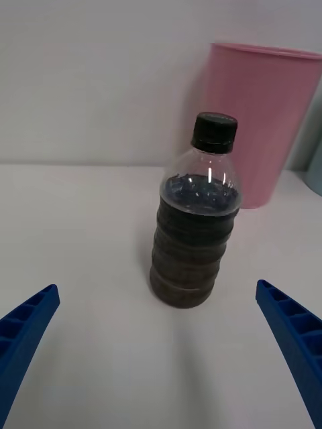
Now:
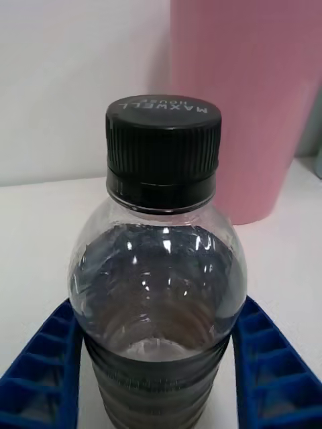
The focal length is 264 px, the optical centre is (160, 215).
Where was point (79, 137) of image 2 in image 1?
[130, 134]
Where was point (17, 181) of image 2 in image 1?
[78, 162]
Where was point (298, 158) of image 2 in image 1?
[294, 170]
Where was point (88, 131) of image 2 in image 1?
[137, 131]
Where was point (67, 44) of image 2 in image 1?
[134, 69]
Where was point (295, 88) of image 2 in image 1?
[286, 115]
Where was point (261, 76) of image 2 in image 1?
[265, 105]
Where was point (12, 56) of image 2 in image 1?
[96, 73]
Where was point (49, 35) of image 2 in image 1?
[124, 62]
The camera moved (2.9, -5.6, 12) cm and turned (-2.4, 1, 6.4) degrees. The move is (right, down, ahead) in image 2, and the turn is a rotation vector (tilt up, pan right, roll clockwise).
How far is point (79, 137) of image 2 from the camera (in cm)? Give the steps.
Match in image 1: (130, 134)
Lens distortion: small
Without the rotation = (130, 134) rotated by (2.4, -1, -6.4) degrees = (115, 126)
Shift in x = 115 - 79 = 36 px
Pixels from centre = 115 - 160 = -45 px
Depth = (focal length × move right - pixels from centre × move ahead) / shift = (264 × 2.9 - (-45) × 12) / 36 = (765.6 - (-540)) / 36 = 1305.6 / 36 = 36.3 cm
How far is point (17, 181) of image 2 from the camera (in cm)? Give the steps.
Match in image 1: (78, 162)
Lens distortion: small
Without the rotation = (78, 162) rotated by (2.4, -1, -6.4) degrees = (66, 160)
Shift in x = 66 - 17 = 49 px
Pixels from centre = 66 - 160 = -94 px
Depth = (focal length × move right - pixels from centre × move ahead) / shift = (264 × 2.9 - (-94) × 12) / 49 = (765.6 - (-1128)) / 49 = 1893.6 / 49 = 38.6 cm
